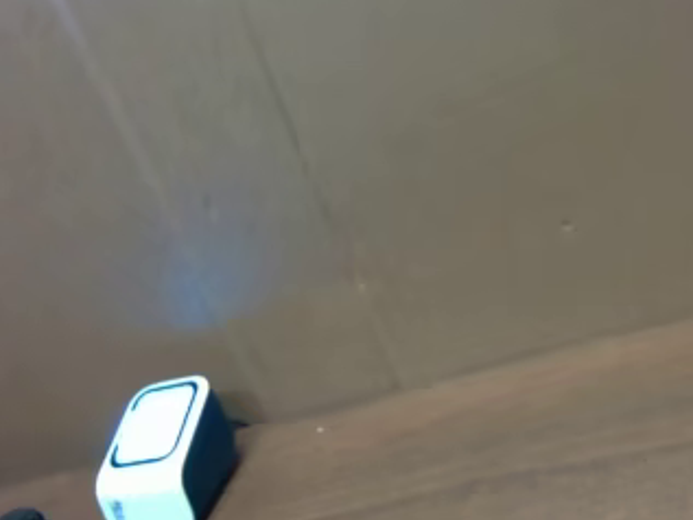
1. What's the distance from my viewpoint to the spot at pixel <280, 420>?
Somewhere near 734 mm.
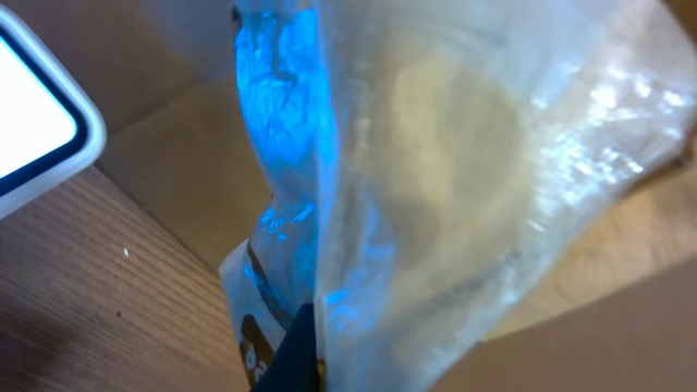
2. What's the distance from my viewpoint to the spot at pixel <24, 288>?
Somewhere near 209 mm.
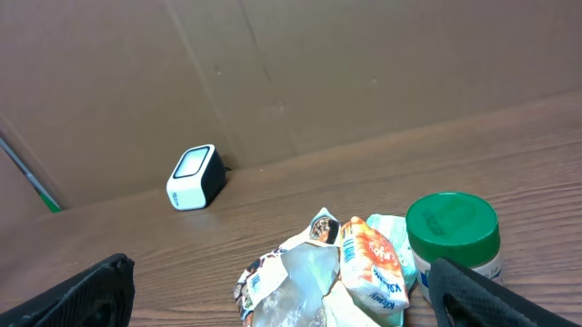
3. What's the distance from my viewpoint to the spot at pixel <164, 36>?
Somewhere near 602 mm.
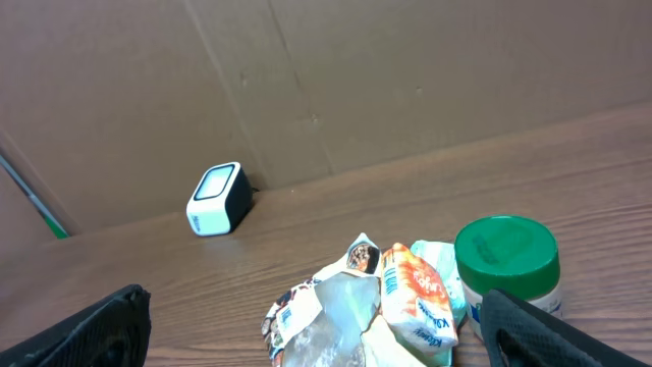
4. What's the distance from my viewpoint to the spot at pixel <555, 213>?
Somewhere near 362 mm.
